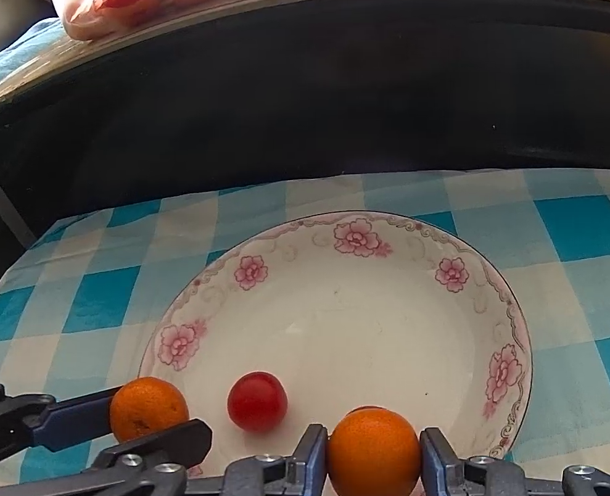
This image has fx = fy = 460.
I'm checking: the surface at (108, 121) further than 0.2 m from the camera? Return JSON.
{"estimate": true}
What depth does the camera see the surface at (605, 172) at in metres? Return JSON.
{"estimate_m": 0.277}
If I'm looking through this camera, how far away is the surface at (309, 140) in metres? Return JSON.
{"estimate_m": 0.322}
